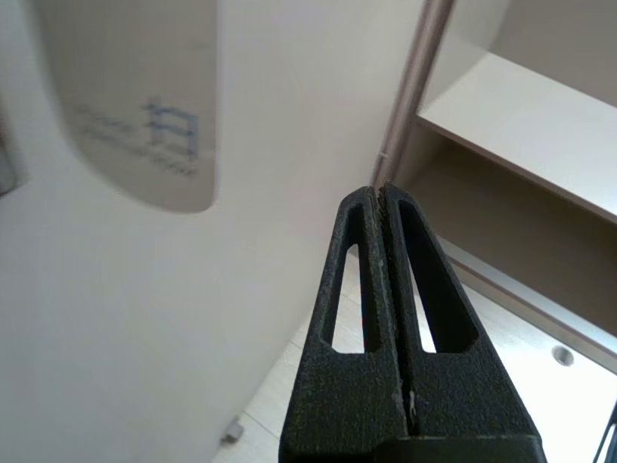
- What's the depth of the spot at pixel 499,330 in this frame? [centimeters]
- about 115 cm
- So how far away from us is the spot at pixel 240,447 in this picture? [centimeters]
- about 101 cm
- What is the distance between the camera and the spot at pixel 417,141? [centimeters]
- about 116 cm
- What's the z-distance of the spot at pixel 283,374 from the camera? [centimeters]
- about 112 cm
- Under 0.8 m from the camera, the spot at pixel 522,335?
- no
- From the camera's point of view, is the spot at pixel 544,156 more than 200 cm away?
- no
